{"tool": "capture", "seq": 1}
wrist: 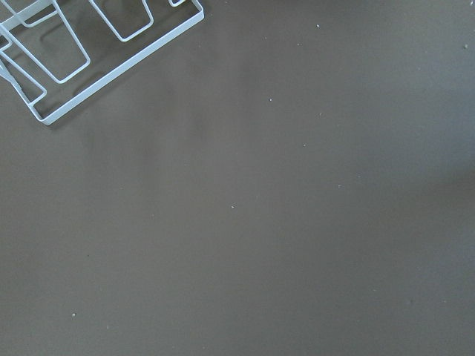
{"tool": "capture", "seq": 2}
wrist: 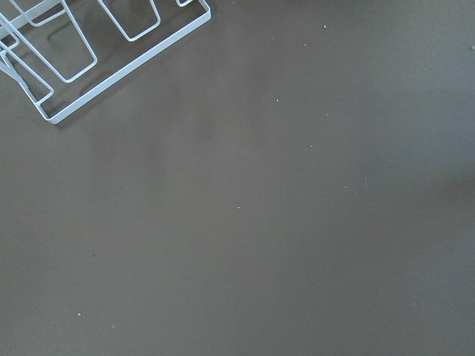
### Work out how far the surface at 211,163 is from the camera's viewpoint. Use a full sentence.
The camera is separated from the surface at 211,163 by 389mm.

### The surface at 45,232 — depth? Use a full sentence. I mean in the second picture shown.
Along the camera's viewing axis, the surface at 45,232 is 375mm out.

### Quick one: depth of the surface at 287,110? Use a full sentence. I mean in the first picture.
As far as I can tell, the surface at 287,110 is 400mm from the camera.

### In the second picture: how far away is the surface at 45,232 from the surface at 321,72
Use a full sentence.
Measured in 3D, the distance from the surface at 321,72 to the surface at 45,232 is 361mm.

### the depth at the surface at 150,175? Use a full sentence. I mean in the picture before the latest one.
The surface at 150,175 is at a depth of 387mm.

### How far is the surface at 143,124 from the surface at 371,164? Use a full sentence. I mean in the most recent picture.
The actual distance between the surface at 143,124 and the surface at 371,164 is close to 263mm.

